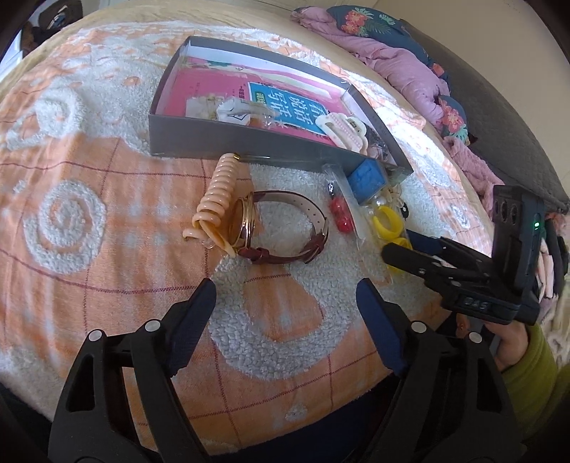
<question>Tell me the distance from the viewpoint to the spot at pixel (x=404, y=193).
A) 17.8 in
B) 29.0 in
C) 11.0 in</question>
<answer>C)</answer>
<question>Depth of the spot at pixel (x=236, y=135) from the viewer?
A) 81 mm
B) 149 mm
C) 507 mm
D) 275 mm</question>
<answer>B)</answer>
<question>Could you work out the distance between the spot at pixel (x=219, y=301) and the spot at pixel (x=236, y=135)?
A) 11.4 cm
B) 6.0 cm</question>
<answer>A)</answer>
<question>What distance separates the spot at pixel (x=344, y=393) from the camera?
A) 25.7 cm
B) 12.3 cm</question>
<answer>B)</answer>
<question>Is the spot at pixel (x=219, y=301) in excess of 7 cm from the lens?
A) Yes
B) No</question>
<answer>A)</answer>
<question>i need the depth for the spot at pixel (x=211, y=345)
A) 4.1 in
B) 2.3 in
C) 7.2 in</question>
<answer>A)</answer>
